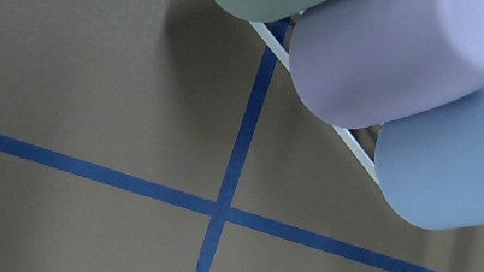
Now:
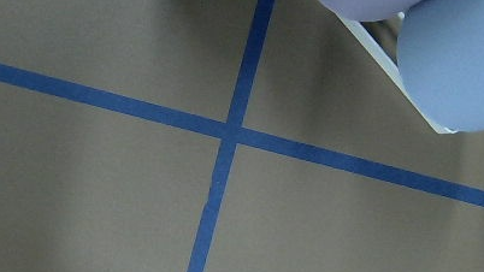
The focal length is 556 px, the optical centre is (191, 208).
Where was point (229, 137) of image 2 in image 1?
[218, 215]
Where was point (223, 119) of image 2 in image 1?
[213, 199]
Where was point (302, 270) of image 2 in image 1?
out of view
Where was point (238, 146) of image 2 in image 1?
[227, 224]
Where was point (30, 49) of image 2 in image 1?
[38, 126]
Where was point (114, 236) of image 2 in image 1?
out of view
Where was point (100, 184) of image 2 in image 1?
[95, 254]
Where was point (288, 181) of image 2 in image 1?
[270, 258]
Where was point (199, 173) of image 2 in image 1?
[188, 247]
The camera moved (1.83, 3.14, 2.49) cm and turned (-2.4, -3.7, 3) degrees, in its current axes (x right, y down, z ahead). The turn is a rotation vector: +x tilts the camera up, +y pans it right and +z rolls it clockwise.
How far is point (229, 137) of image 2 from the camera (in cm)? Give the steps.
Same point in image 1: (218, 215)
Lens distortion: small
With the camera's turn undone = (218, 215) rotated by (2.4, 3.7, -3) degrees = (254, 189)
Disparity in y = 189 - 137 = 52 px
Pixels from centre = 189 - 208 = -19 px
Depth = (focal length * move down - pixels from centre * move ahead) / disparity = (556 * 3.14 - (-19) * 2.49) / 52 = (1745.84 - (-47.31)) / 52 = 1793.15 / 52 = 34.5 cm
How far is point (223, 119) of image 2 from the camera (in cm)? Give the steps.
Same point in image 1: (213, 199)
Lens distortion: small
With the camera's turn undone = (213, 199) rotated by (2.4, 3.7, -3) degrees = (248, 173)
Disparity in y = 173 - 119 = 54 px
Pixels from centre = 173 - 208 = -35 px
Depth = (focal length * move down - pixels from centre * move ahead) / disparity = (556 * 3.14 - (-35) * 2.49) / 54 = (1745.84 - (-87.15)) / 54 = 1832.99 / 54 = 33.9 cm
